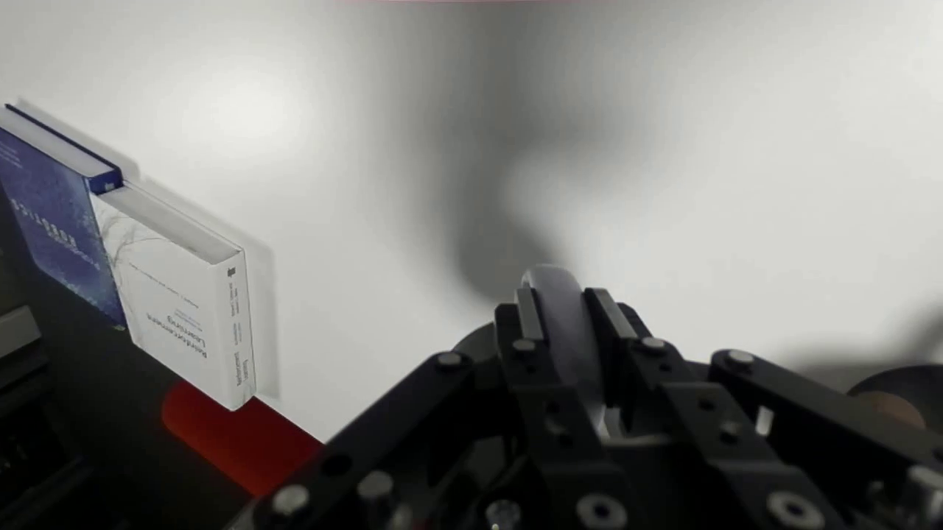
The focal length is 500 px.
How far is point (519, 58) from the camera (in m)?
0.29
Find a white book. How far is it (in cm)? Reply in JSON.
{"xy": [178, 266], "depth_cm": 52.0}
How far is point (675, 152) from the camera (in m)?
0.27
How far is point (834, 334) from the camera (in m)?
0.28
